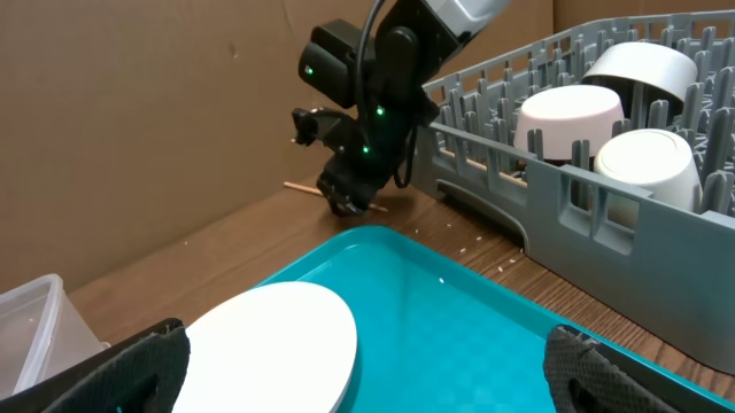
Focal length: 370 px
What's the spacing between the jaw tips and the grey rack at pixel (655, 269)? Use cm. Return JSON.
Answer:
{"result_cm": 24.6}
